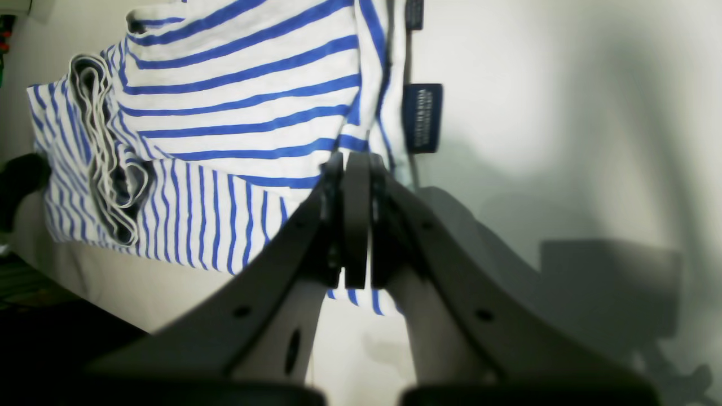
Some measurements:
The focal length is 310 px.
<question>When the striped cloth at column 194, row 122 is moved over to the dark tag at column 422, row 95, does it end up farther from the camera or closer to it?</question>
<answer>closer</answer>
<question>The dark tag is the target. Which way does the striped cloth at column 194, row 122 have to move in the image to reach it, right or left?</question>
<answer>right</answer>
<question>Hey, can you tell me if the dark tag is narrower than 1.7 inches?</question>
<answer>yes</answer>
